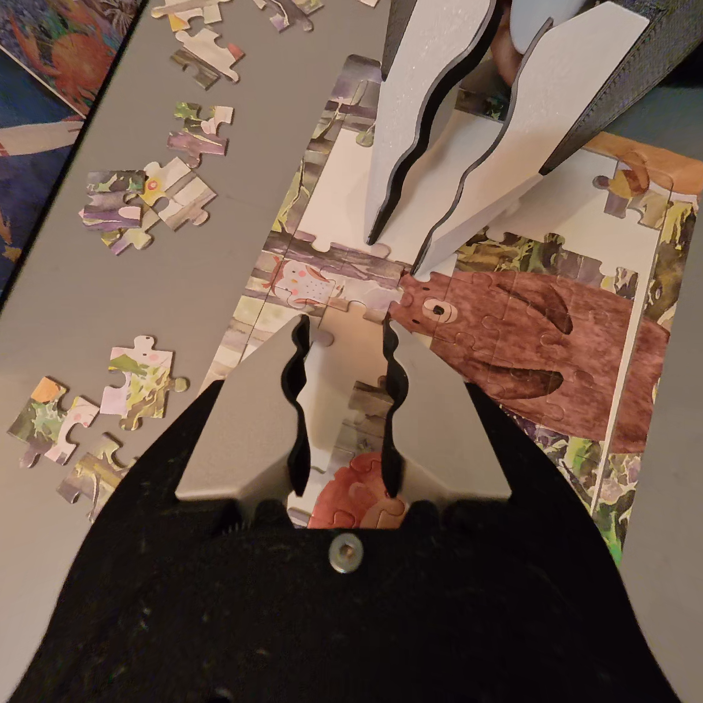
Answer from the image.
[INFO] camera-to-grey table near (114, 304) distance: 15.7cm
[INFO] the small owl near (304, 281) camera range: 15.9cm
[INFO] the partly built jigsaw near (532, 342) distance to camera: 15.3cm
[INFO] estimated 3D distance, the point at (67, 8) to the small owl near (304, 281): 18.6cm
